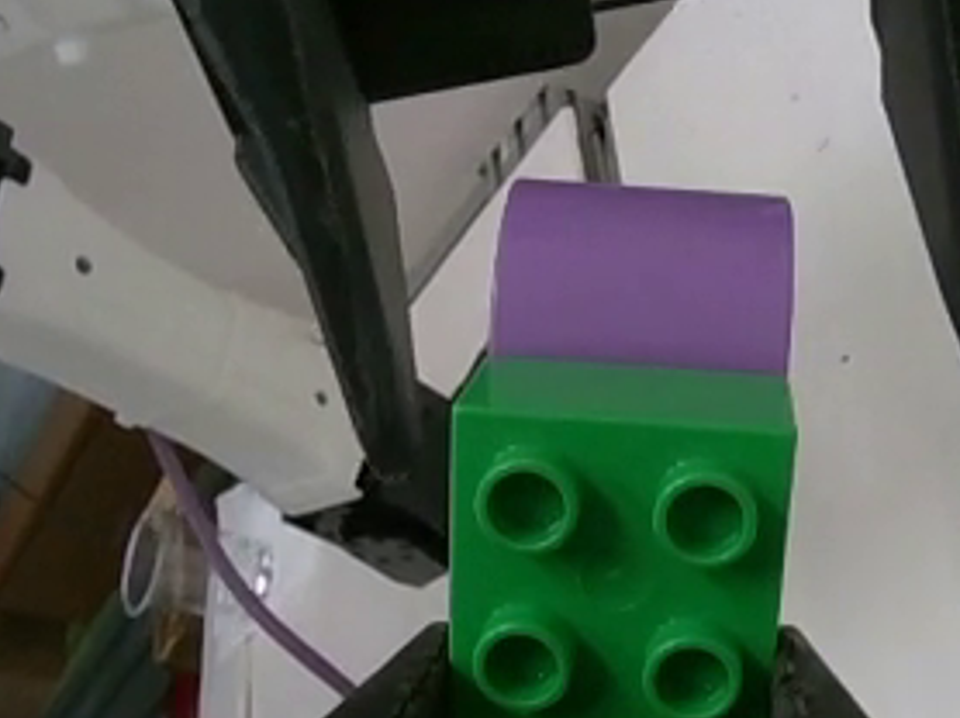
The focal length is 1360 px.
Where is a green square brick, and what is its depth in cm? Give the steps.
Pixel: (616, 495)
Edges: (455, 566), (779, 588)
Span in pixels = √((779 - 455)² + (588 - 566)²) = 325 px
Physical span ≈ 3.1 cm
Depth = focal length × physical span / span in pixels = 1360 × 3.1 / 325 = 13.0 cm
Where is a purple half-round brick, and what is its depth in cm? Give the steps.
Pixel: (616, 274)
Edges: (500, 268), (792, 286)
Span in pixels = √((792 - 500)² + (286 - 268)²) = 293 px
Physical span ≈ 3.1 cm
Depth = focal length × physical span / span in pixels = 1360 × 3.1 / 293 = 14.4 cm
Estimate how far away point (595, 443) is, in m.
0.125
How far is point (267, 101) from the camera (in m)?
0.164
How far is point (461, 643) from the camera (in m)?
0.131
